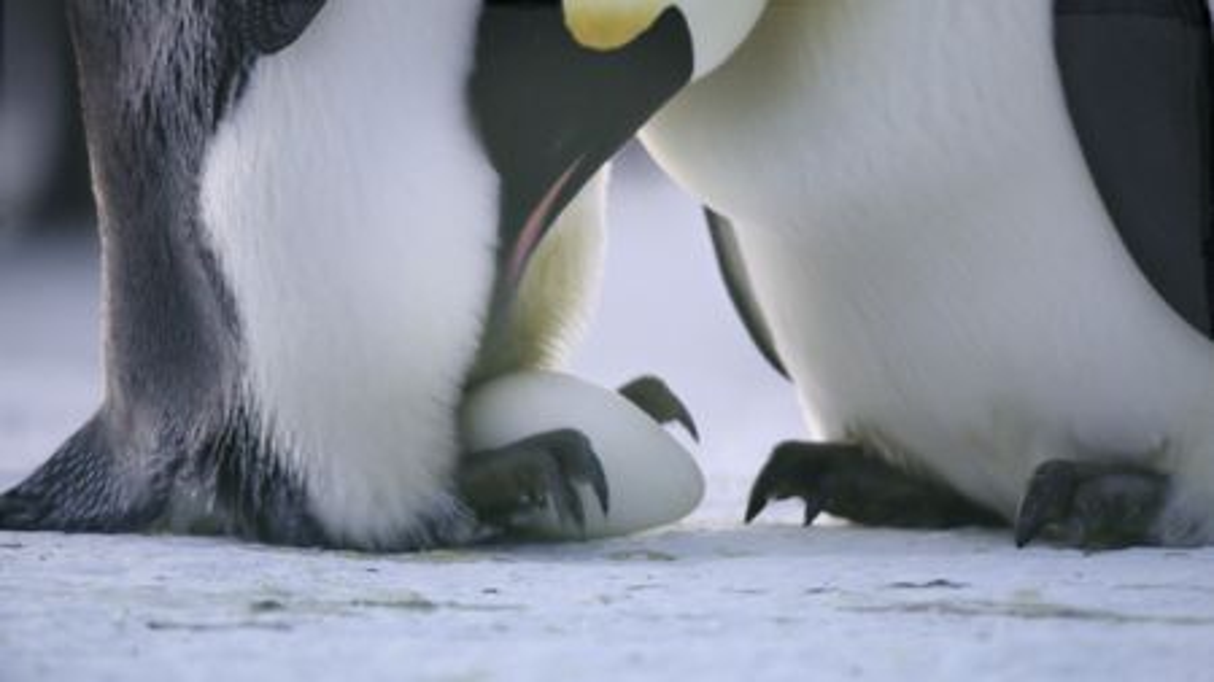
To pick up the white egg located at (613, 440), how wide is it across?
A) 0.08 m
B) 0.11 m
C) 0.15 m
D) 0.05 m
A
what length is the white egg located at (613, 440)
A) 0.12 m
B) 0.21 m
A
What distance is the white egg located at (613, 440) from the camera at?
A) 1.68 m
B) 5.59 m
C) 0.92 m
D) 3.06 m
A
